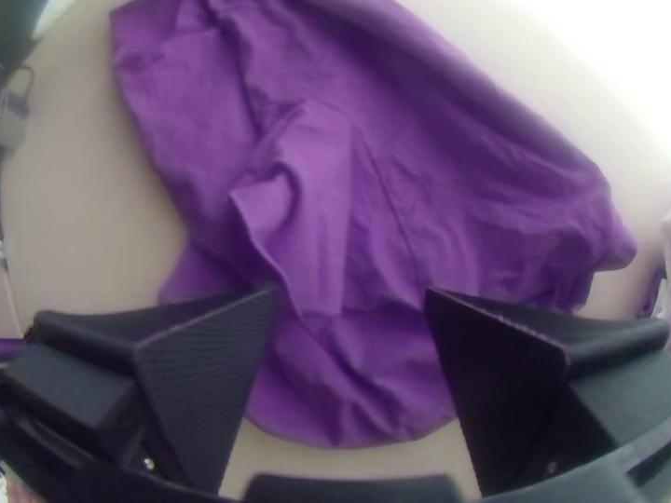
### What is the distance between the camera and the surface at x=88, y=163? I need it in millimeters. No need to be exact. Don't use digits.
two hundred fifty-one millimetres

### how far apart the surface at x=408, y=181 and the surface at x=343, y=398
I need it in millimeters. No need to be exact. Don't use digits.
one hundred forty-four millimetres

### From this vantage point, how far off is the surface at x=408, y=181? I need it in millimeters. No need to be exact. Don't use digits.
two hundred two millimetres

### Measure the straight-line distance from the surface at x=475, y=236 to the surface at x=88, y=163. I need it in millimeters. No need to be exact. Don't use digits.
three hundred sixty-two millimetres

### how far away is the surface at x=328, y=115 from the surface at x=512, y=173
I need it in millimeters. No need to be exact. Don't use digits.
one hundred twenty-five millimetres

### What distance is the surface at x=343, y=398 from the camera at? I need it in millimeters. No need to be exact. Don't use digits.
one hundred eighty millimetres

### What's the camera's distance to the surface at x=475, y=236? I need it in millimeters. No need to be exact. Don't use digits.
one hundred eighty-nine millimetres

